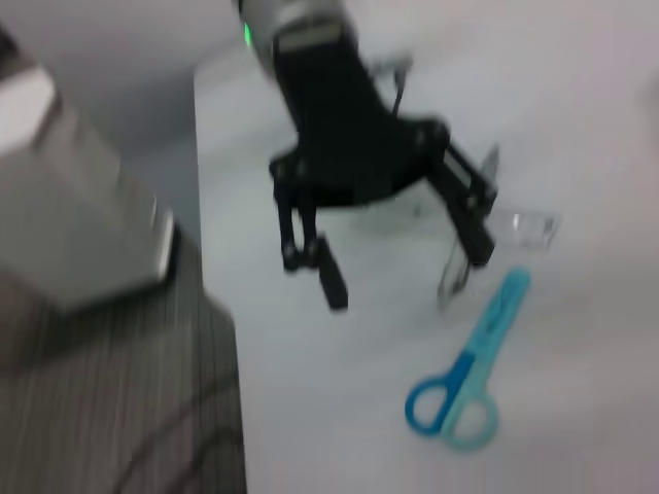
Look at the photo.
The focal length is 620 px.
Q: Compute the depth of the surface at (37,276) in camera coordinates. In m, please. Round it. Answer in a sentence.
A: The distance from the camera to the surface at (37,276) is 1.6 m.
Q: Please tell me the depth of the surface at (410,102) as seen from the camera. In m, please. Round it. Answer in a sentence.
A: The distance from the camera to the surface at (410,102) comes out to 0.6 m.
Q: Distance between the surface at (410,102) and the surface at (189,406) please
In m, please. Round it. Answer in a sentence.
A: From the surface at (410,102) to the surface at (189,406) it is 1.1 m.
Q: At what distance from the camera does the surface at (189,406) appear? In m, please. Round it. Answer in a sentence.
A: The surface at (189,406) is at a depth of 1.4 m.
